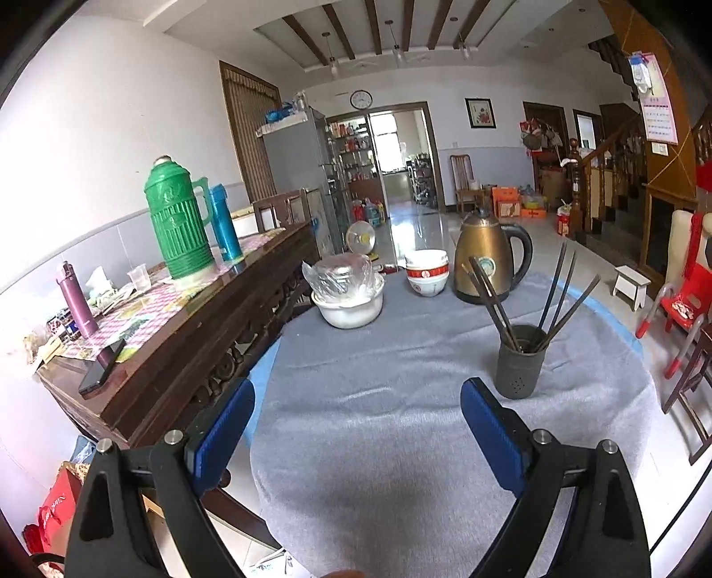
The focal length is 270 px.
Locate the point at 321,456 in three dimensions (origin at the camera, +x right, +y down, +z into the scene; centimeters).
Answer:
(-5.0, 22.6, 36.1)

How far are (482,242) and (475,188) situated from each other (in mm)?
4153

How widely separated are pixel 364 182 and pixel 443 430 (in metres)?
4.60

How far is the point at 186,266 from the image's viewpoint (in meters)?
0.55

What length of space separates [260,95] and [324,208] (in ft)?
6.17

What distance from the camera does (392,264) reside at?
2681 mm

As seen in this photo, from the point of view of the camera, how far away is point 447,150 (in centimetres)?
391.5

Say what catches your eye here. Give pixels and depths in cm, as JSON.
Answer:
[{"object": "plastic-wrapped lid", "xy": [347, 294], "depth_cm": 60.9}, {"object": "grey cloth", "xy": [378, 400], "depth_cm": 44.5}, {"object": "dark grey holder cup", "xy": [521, 363], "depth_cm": 33.4}, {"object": "bronze kettle", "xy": [487, 258], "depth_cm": 58.1}, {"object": "green thermos", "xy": [178, 222], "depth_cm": 51.2}, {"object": "wooden sideboard", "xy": [187, 338], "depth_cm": 41.0}]

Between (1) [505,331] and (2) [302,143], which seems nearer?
(1) [505,331]

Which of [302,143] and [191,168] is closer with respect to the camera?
[191,168]

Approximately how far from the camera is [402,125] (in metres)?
3.99

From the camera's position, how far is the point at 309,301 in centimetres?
94.5

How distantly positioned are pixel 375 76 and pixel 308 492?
16.911ft

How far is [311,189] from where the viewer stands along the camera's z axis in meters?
2.36

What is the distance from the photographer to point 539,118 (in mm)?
3192

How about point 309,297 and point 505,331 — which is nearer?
point 505,331

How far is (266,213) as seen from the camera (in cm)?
167.7

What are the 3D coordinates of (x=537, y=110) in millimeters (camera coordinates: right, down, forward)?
(3271, -3508, 3119)
